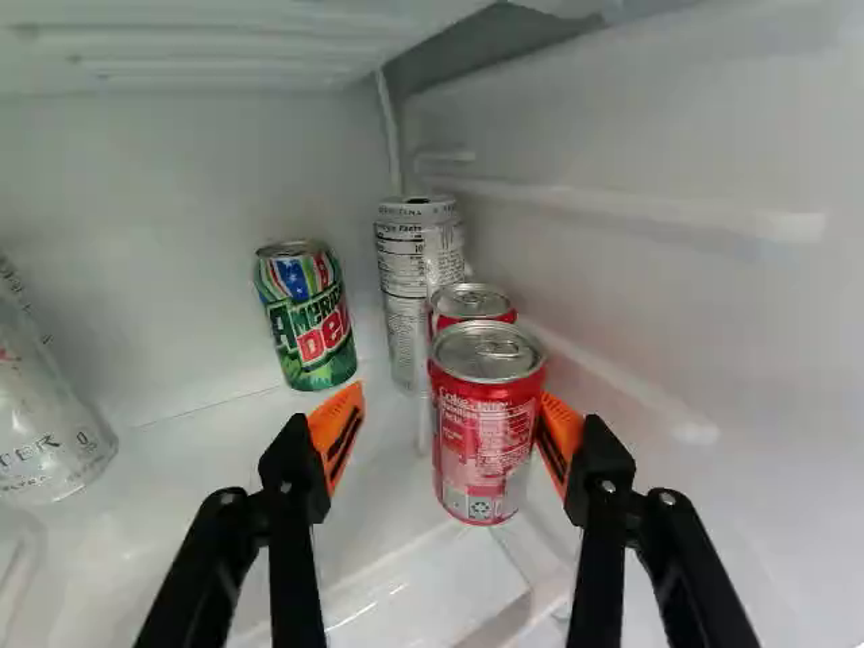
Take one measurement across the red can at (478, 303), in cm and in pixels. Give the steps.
Actual size ~ 5.0 cm
Opposite edges: (430, 314), (506, 297)
Apparent size = sqrt((506 - 430)**2 + (314 - 297)**2) = 78 px
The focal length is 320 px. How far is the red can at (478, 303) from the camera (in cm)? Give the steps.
Depth = focal length * actual size / apparent size = 320 * 5.0 / 78 = 20.5 cm
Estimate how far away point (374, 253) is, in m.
0.306
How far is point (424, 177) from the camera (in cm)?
26.8
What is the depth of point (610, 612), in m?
0.081
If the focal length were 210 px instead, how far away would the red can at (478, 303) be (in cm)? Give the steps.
Depth = focal length * actual size / apparent size = 210 * 5.0 / 78 = 13.5 cm
